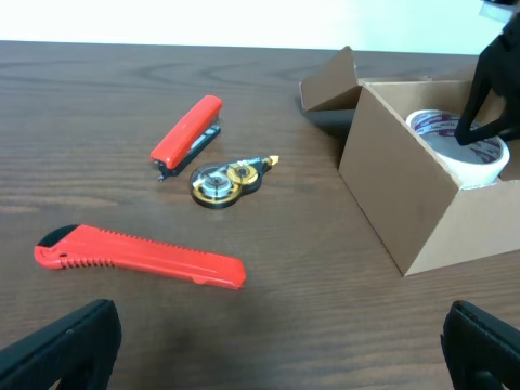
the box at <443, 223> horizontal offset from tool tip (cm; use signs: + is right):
11
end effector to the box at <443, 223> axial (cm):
14
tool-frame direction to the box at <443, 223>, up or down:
down
